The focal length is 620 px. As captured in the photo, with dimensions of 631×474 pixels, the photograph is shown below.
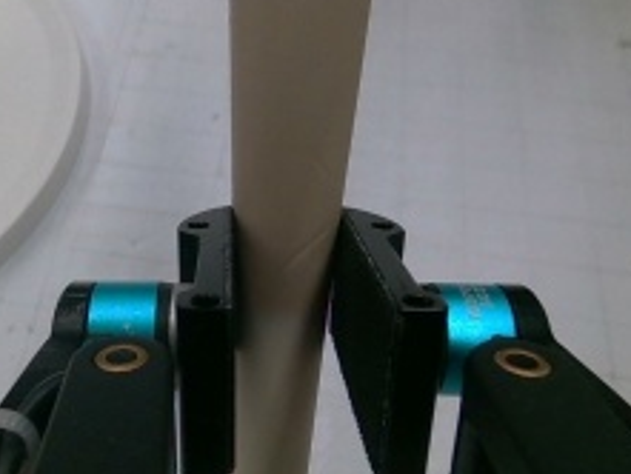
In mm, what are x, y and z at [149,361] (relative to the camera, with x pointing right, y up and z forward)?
(-19, -14, 69)

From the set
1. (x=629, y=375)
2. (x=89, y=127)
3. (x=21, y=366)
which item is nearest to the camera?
(x=21, y=366)

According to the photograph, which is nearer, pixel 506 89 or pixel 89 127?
pixel 89 127

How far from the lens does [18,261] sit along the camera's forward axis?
0.707 ft

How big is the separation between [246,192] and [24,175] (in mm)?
167

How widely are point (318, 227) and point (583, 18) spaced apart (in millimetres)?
263

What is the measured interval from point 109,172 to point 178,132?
3.3 centimetres

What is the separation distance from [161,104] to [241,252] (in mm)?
182

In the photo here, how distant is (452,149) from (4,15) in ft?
0.65

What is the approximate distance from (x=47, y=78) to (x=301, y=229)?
19.8cm

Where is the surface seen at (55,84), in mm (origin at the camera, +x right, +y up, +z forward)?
(-106, 62, 239)

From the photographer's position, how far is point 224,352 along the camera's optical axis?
75mm

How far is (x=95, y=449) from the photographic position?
0.180ft

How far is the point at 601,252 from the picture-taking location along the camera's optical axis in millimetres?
245

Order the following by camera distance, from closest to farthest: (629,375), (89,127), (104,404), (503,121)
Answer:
1. (104,404)
2. (629,375)
3. (89,127)
4. (503,121)

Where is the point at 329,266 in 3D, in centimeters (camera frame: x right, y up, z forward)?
(0.2, -0.4, 9.3)

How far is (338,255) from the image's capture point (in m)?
0.09

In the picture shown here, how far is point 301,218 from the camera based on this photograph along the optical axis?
0.283 ft

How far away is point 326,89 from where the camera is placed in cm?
7.9

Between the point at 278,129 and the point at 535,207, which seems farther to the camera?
the point at 535,207

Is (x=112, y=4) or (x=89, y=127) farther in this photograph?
(x=112, y=4)

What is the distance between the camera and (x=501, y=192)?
0.25 metres

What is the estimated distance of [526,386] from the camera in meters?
0.07
